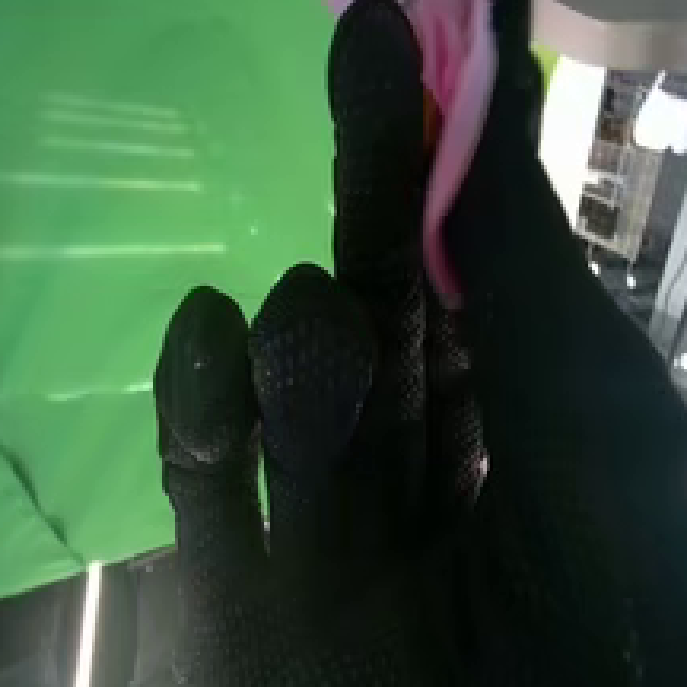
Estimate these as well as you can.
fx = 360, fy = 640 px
more distant of the spot at (27, 189) / the spot at (93, 370): the spot at (93, 370)
camera-to-spot at (36, 319) distance: 38 inches
the spot at (125, 456) observed depth: 47 inches
depth to the spot at (214, 157): 40 inches
